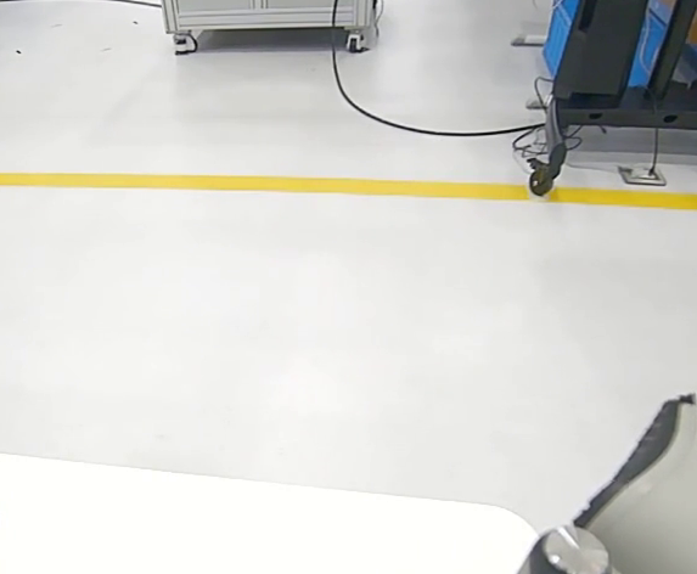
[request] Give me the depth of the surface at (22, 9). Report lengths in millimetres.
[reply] About 3558 millimetres from the camera.
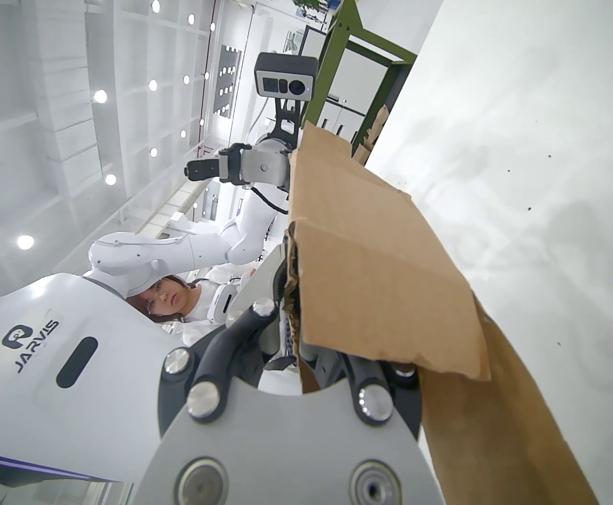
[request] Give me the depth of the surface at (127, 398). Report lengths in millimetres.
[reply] About 313 millimetres from the camera.
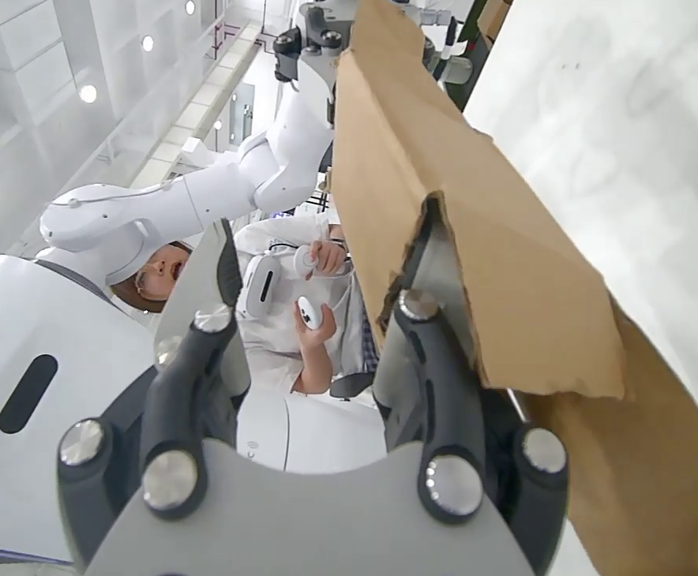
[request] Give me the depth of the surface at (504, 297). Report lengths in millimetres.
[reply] About 87 millimetres from the camera.
